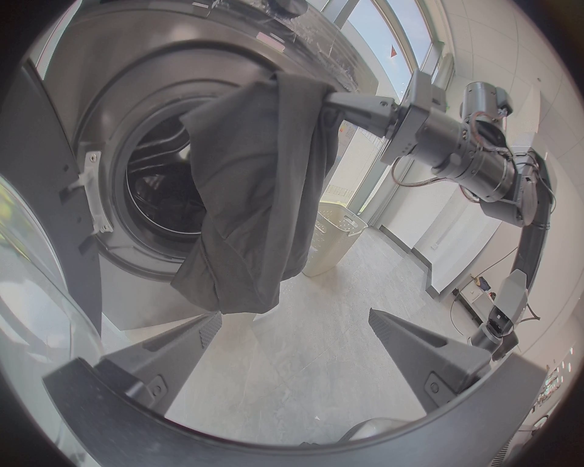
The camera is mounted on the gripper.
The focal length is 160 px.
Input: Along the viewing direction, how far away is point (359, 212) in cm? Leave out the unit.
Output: 210.5
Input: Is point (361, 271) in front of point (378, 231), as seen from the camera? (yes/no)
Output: yes
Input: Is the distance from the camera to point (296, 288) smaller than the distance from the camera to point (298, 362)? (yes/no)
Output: no
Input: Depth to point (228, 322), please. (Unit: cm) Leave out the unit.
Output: 50.6
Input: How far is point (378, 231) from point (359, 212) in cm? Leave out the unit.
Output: 45.1
